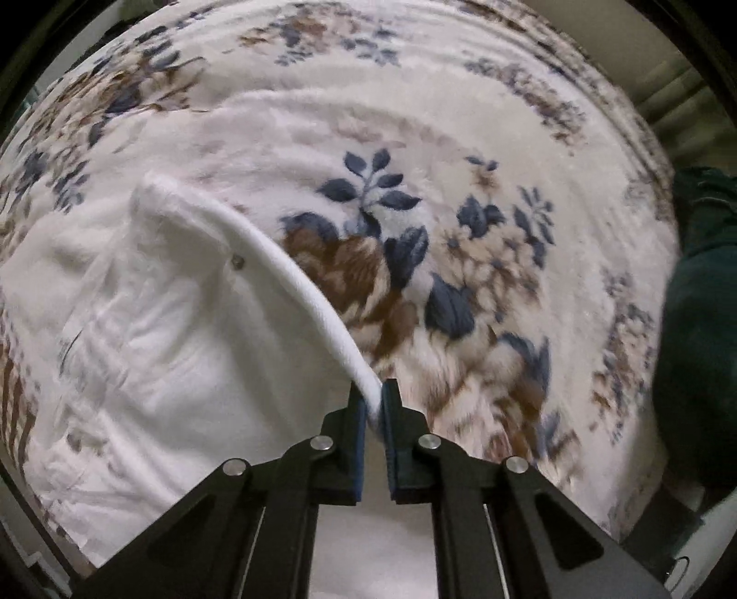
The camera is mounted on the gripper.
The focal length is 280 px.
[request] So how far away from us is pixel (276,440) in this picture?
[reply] About 14.2 cm.
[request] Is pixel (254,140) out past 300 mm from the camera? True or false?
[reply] False.
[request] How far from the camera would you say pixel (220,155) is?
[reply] About 14.1 cm.
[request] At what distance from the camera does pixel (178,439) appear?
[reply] About 12.9 cm.
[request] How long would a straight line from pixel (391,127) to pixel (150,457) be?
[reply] About 27.5 cm.
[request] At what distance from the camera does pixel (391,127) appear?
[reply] About 16.8 cm.
